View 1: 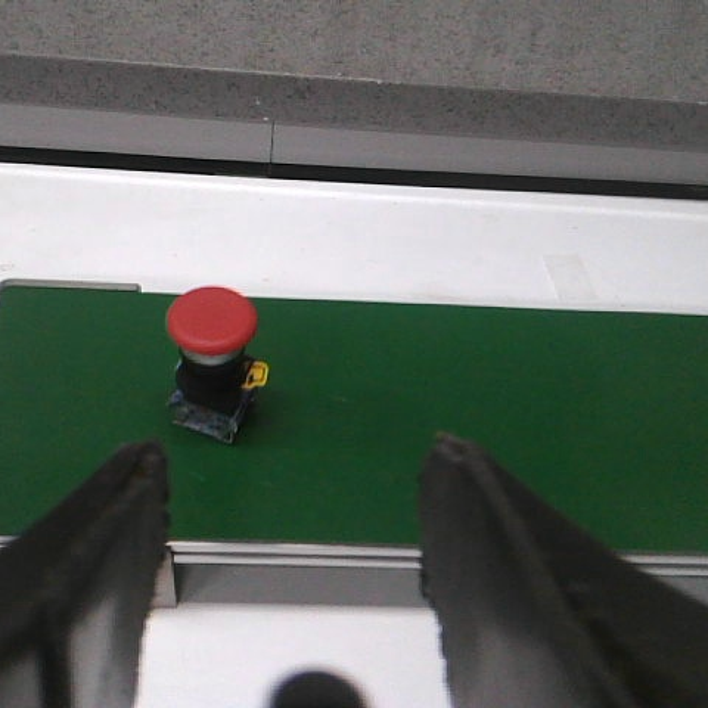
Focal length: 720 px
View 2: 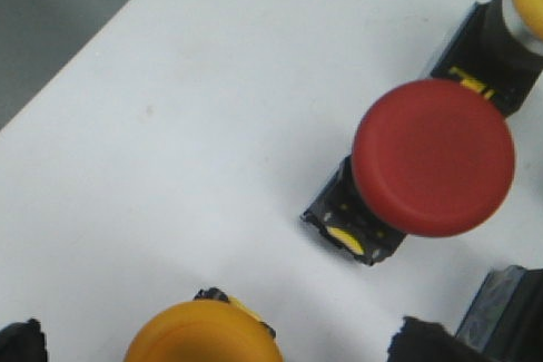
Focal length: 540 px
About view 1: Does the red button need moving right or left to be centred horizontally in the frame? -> Right.
